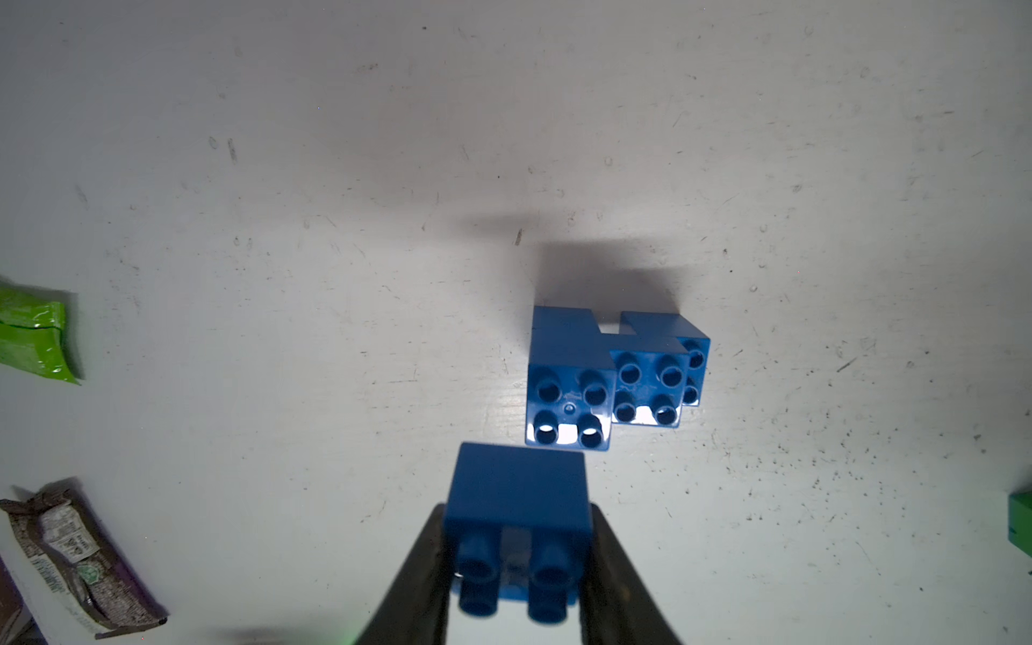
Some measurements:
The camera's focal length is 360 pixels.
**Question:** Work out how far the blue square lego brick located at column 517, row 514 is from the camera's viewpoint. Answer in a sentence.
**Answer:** From the lens, the blue square lego brick located at column 517, row 514 is about 7.7 cm away.

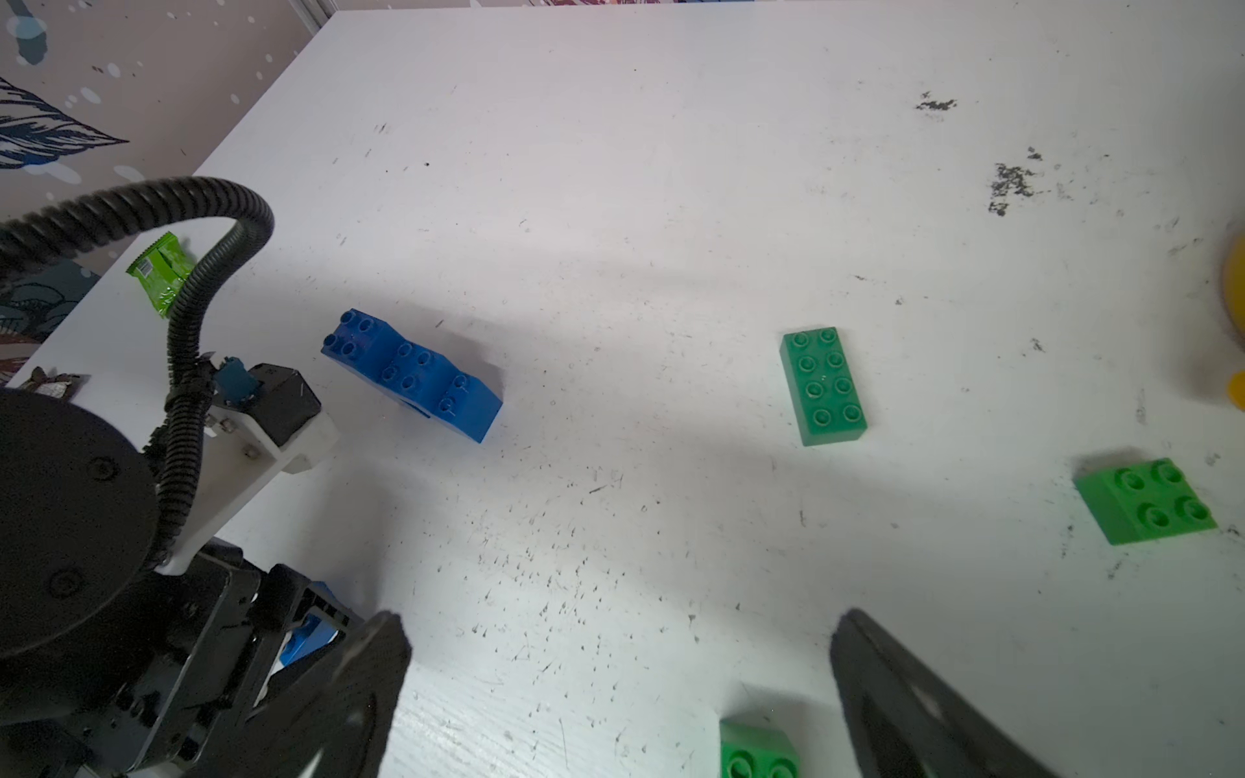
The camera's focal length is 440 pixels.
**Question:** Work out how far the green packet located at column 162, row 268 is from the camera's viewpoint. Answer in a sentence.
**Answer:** From the lens, the green packet located at column 162, row 268 is about 43.0 cm away.

